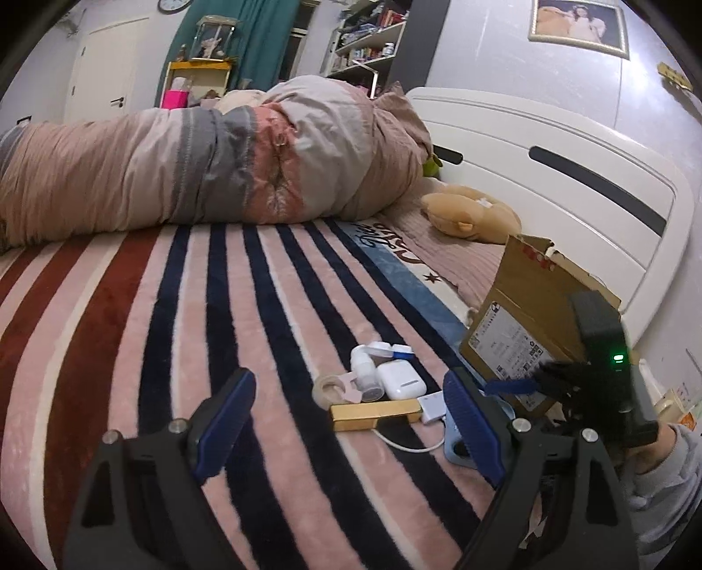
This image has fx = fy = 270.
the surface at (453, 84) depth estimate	102.4 cm.
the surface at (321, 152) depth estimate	45.7 cm.
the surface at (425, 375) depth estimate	29.3 cm.
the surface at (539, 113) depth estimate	59.0 cm.
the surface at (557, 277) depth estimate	20.1 cm.
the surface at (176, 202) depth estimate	38.5 cm.
